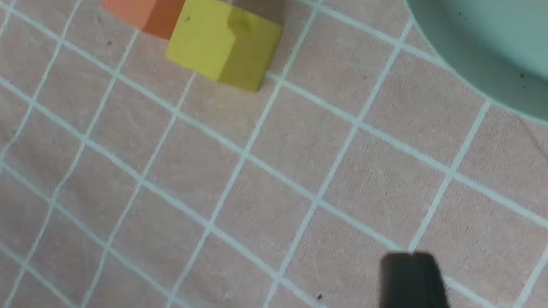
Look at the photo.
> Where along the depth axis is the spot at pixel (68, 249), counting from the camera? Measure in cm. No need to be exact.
About 45 cm from the camera.
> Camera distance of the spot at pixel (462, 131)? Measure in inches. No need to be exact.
It's roughly 13 in from the lens.
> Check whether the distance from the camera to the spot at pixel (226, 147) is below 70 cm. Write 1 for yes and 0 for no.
1
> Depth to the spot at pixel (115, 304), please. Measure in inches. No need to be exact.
Roughly 17 in.
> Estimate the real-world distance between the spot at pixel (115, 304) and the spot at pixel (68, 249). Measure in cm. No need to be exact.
Best guess: 5 cm.
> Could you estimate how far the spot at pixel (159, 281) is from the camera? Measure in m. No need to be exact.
I'd estimate 0.41 m.
